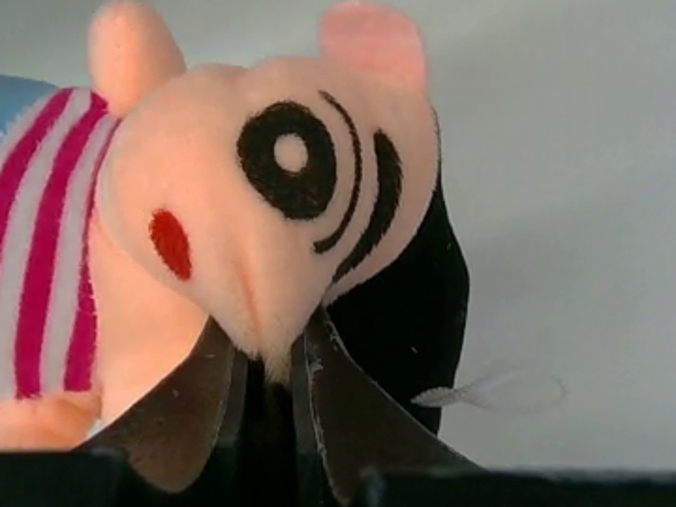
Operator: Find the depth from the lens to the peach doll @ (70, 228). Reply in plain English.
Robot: Somewhere near 15.7 cm.
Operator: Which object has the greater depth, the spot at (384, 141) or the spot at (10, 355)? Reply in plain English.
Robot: The spot at (10, 355), it's more distant.
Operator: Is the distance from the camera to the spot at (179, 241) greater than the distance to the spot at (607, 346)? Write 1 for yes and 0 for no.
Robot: 0
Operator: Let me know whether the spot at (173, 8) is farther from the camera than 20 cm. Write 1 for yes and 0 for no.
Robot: 1
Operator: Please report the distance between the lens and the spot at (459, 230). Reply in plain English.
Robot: I'd estimate 36.3 cm.
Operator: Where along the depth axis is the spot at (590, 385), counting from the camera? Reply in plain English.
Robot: Looks like 33.8 cm.
